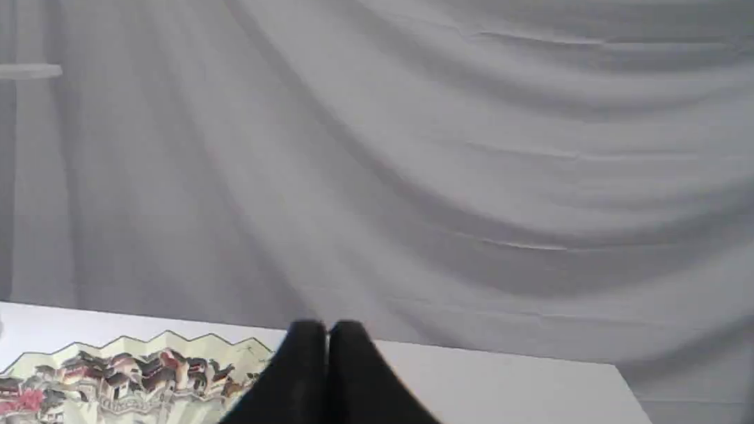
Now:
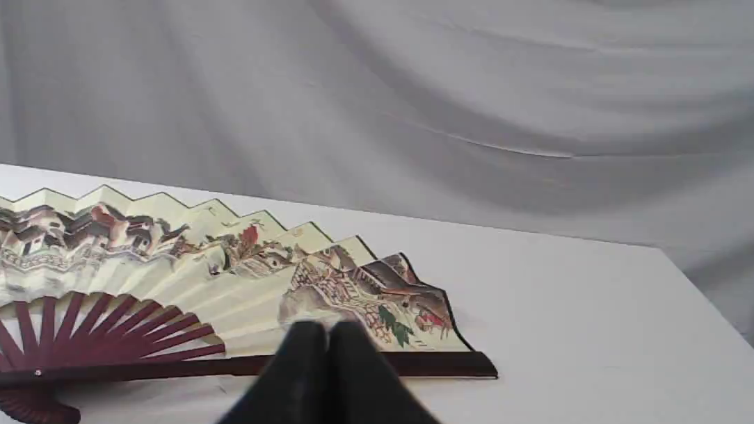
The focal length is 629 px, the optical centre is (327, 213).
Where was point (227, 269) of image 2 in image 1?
hidden
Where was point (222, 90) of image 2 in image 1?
[254, 202]
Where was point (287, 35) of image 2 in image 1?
[308, 155]
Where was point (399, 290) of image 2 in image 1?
hidden
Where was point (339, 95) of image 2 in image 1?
[356, 202]
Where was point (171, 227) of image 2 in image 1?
[220, 366]
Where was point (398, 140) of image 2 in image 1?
[410, 238]
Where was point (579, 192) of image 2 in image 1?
[576, 280]
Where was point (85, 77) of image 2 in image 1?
[137, 196]
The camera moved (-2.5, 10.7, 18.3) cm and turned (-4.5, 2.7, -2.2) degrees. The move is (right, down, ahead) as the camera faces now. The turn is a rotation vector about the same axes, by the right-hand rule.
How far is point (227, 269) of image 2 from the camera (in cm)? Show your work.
In image 1: hidden, so can't triangulate
Depth by eye ≈ 53.4 cm
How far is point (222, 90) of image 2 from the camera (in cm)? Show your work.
In image 1: (254, 202)
Lens distortion: small
With the camera's turn undone = (254, 202) rotated by (4.5, -2.7, 2.2) degrees = (225, 149)
Parallax in y = 149 − 90 = 59 px
Pixels from centre = 149 − 213 = -64 px
Depth = (focal length × move down − pixels from centre × move ahead) ÷ parallax = (629 × 10.7 − (-64) × 18.3) ÷ 59 = (6730.3 − (-1171.2)) ÷ 59 = 7901.5 ÷ 59 = 133.9 cm
